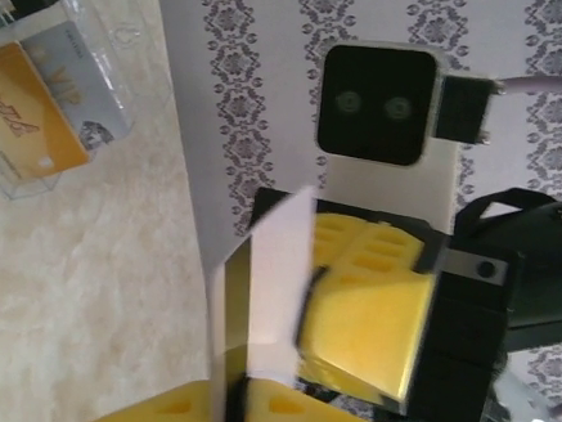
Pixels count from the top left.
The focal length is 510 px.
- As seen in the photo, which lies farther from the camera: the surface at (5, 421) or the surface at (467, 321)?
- the surface at (5, 421)
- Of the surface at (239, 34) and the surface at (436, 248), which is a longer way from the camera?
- the surface at (239, 34)
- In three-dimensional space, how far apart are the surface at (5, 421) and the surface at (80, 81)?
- 219 millimeters
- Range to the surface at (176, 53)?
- 709 millimeters
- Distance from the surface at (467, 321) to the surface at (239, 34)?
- 593 millimeters
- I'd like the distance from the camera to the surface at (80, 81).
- 301 millimeters
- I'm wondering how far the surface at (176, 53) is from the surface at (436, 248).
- 631 millimeters
